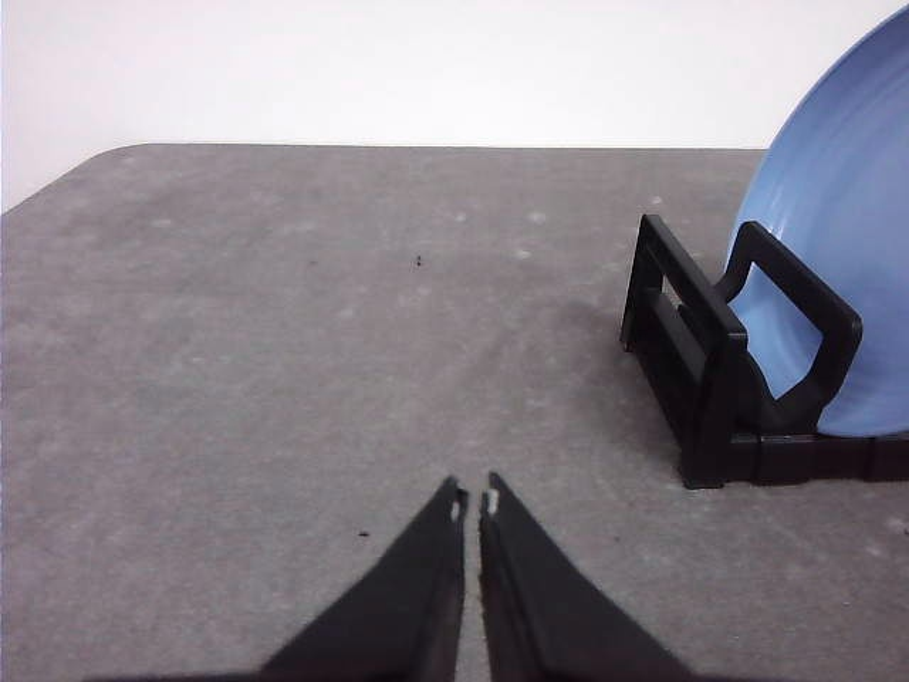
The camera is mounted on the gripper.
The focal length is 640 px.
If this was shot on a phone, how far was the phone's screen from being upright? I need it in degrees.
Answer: 33°
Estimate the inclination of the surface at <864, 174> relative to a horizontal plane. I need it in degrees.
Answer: 66°
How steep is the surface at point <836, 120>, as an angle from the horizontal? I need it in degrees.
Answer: 80°
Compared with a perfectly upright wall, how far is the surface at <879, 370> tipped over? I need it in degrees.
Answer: 45°
